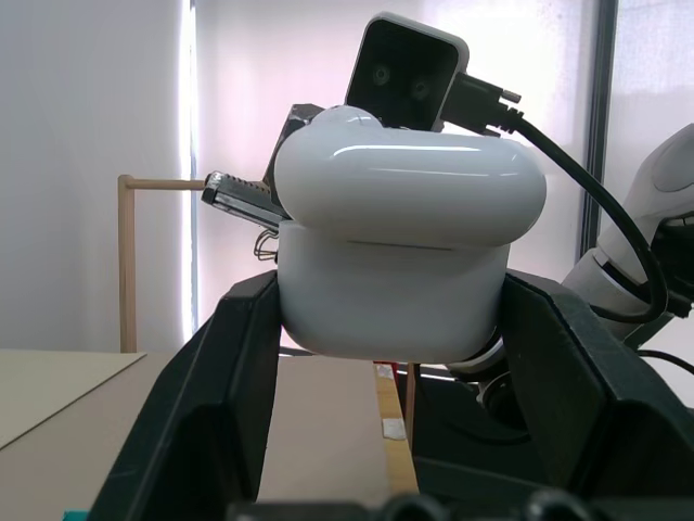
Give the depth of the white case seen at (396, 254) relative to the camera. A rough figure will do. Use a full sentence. The z-distance from the camera to the white case seen at (396, 254) is 9 cm.
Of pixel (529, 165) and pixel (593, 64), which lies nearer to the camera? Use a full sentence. Of pixel (529, 165) and pixel (593, 64), the lower depth value goes to pixel (529, 165).
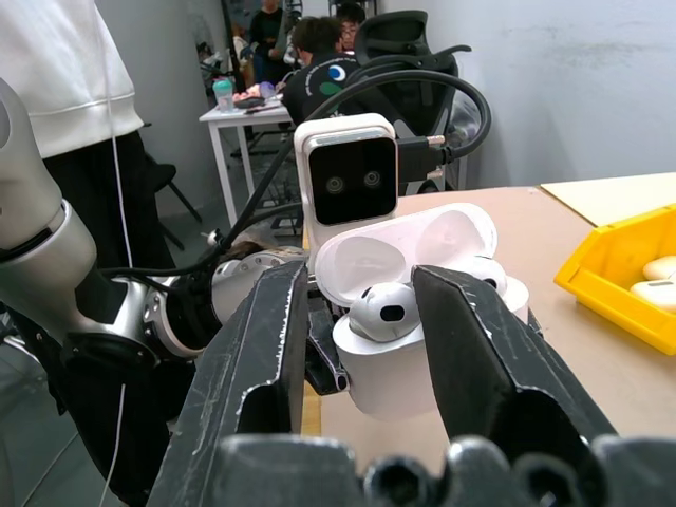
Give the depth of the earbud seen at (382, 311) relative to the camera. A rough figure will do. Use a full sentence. The z-distance from the camera to the earbud seen at (382, 311) is 11 cm.
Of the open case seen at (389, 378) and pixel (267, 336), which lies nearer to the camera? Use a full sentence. Of the open case seen at (389, 378) and pixel (267, 336), the lower depth value goes to pixel (267, 336).
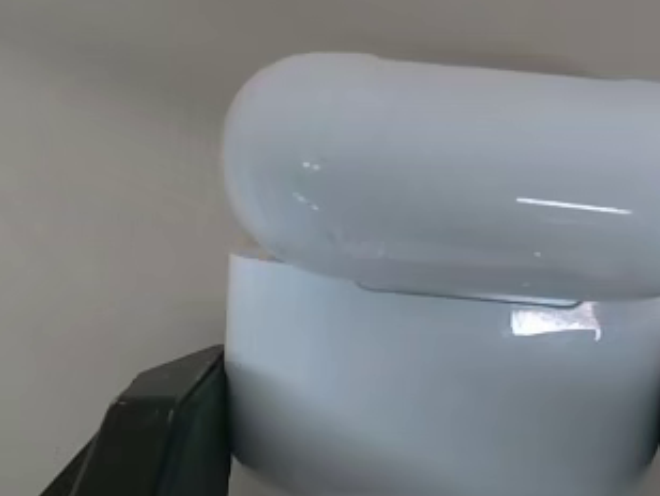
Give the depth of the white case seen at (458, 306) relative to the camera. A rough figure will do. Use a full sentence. The z-distance from the camera to the white case seen at (458, 306) is 8 cm.
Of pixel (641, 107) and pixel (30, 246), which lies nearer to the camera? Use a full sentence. Of pixel (641, 107) and pixel (30, 246), the lower depth value goes to pixel (641, 107).
